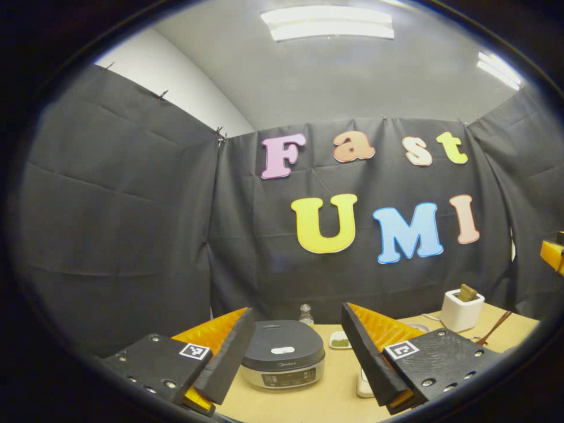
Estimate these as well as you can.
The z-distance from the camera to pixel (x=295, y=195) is 41.1 inches.
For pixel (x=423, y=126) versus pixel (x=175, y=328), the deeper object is pixel (x=423, y=126).
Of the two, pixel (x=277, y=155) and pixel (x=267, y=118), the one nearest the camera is pixel (x=277, y=155).
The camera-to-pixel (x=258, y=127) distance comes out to 123.2 inches.
